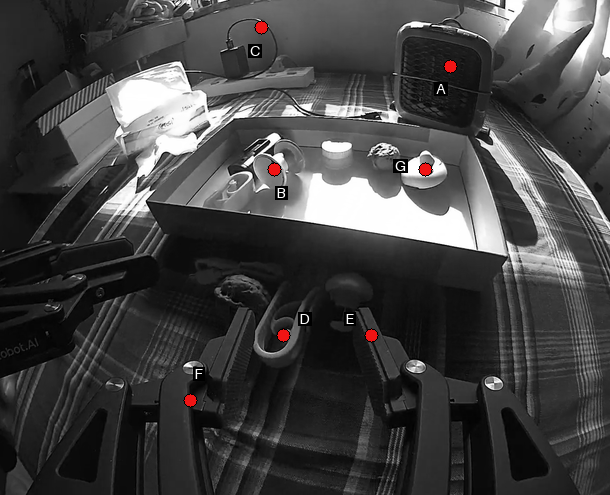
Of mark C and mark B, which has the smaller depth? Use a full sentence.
Between mark C and mark B, the one that comes first in depth is mark B.
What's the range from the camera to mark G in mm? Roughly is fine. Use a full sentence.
The depth of mark G is 196 millimetres.
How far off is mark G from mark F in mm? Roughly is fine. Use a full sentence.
The 3D distance between mark F and mark G comes to 213 millimetres.
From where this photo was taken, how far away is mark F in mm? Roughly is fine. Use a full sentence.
Mark F appears at a camera distance of 62 millimetres.
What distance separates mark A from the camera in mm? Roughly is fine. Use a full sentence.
The camera's distance to mark A comes out to 213 millimetres.
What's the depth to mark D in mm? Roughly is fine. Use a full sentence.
The distance from the camera to mark D is 127 millimetres.
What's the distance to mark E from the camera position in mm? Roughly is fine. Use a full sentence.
The estimated depth of mark E from the camera is 95 millimetres.
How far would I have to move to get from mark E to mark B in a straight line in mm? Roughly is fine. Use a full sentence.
The estimated distance from mark B to mark E is 152 millimetres.
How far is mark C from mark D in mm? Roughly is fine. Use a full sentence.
Taking depth into account, mark C and mark D are 676 millimetres apart.
